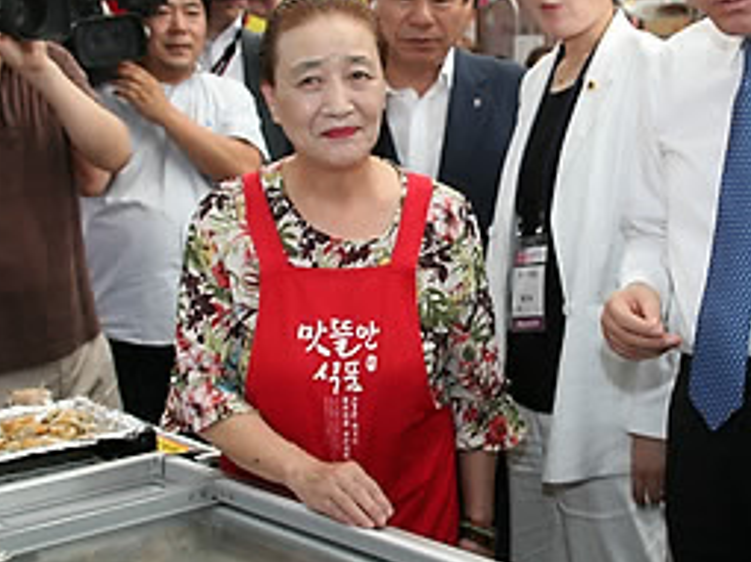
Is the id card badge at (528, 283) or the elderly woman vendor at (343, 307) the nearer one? The elderly woman vendor
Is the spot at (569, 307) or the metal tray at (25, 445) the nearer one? The metal tray at (25, 445)
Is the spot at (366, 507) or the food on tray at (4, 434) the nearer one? The spot at (366, 507)
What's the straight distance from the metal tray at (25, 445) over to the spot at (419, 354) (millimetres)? 550 millimetres
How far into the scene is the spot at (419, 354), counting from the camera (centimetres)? 235.7 centimetres
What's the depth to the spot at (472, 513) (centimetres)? 249.0 centimetres
